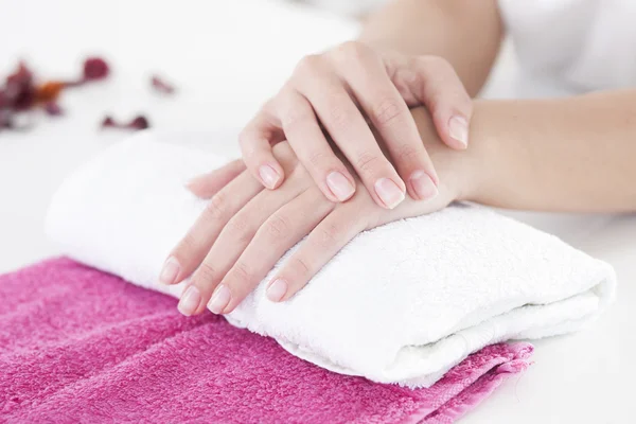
Estimate depth: point <129, 204>. Measure in cm.
73.4 cm
What's the distance to the white folded towel at <360, 289> from the camera position (cm)?
61.9 cm
How much distance separates the camera from point <285, 110> (cm)?
72.3 cm
Checking: how far is the white folded towel at <360, 289> from point <285, 110> (cm)?
15.5 cm
what depth is point <99, 343> at
Measure in cm.
65.5 cm
